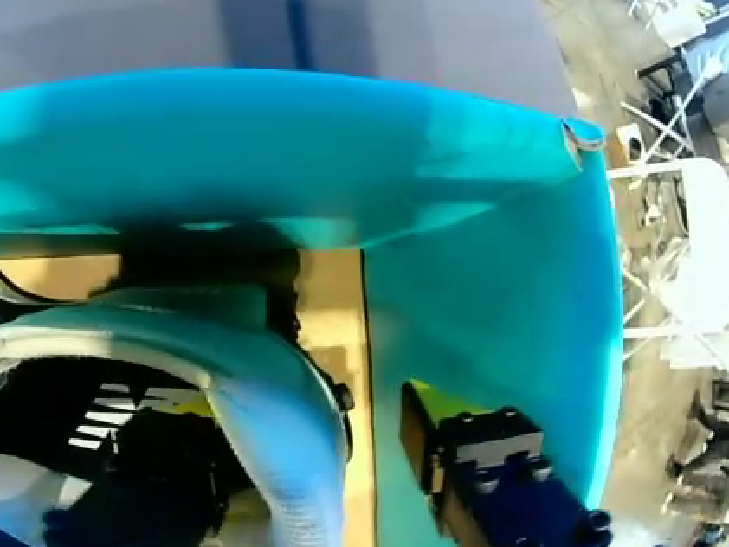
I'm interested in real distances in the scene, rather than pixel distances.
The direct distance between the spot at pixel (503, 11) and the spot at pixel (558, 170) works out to 0.298 meters.
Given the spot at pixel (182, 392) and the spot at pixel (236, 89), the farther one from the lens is the spot at pixel (182, 392).
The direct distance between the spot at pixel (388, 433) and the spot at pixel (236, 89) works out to 0.172 meters.
